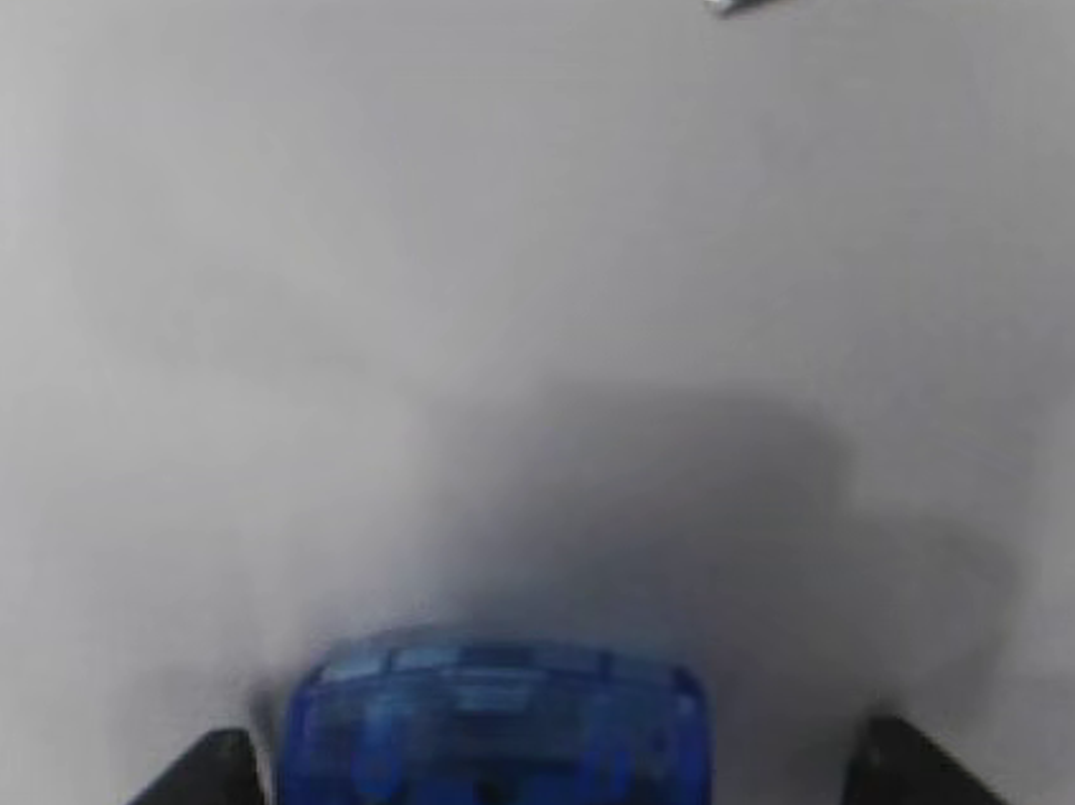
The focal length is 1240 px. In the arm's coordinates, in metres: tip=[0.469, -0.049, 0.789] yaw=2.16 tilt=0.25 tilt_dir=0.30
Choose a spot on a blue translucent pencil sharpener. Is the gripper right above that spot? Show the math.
Blue translucent pencil sharpener: at (494, 803)
Where the gripper would land: (546, 761)
Offset right in the image ~ -0.003 m
Offset up in the image ~ 0.009 m, after correcting for the viewing angle (in raw pixels, the point is below the landing spot)
Image right, in the arm's axes = (cos(yaw), sin(yaw)) = (cos(2.16), sin(2.16)) = (-0.556, 0.831)
Image up, in the arm's axes = (-sin(yaw), cos(yaw)) = (-0.831, -0.556)
Move = offset right * image right + offset up * image up = -0.003 * (-0.556, 0.831) + 0.009 * (-0.831, -0.556) = (-0.006, -0.007) m
New position = tip + move = (0.469, -0.049) + (-0.006, -0.007) = (0.463, -0.056) m
Distance to move = sqrt((-0.006)**2 + (-0.007)**2) = 0.009 m
Lined up (within 0.02 m)? 0.009 < 0.02, so yes
